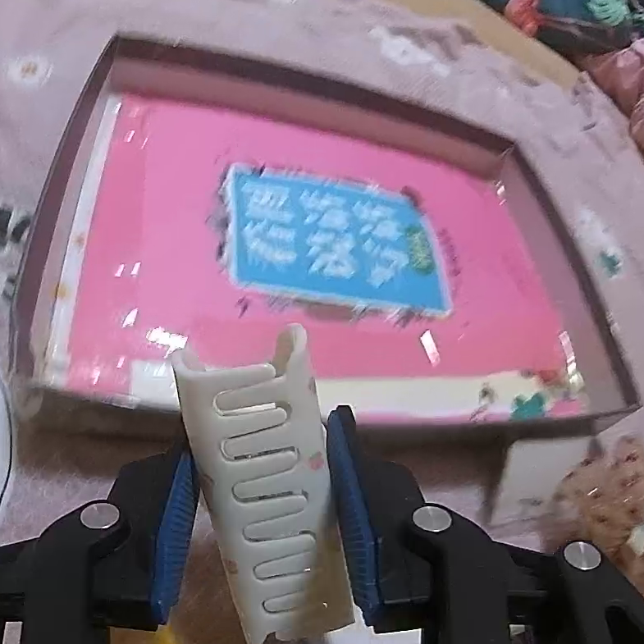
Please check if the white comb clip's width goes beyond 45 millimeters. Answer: nope
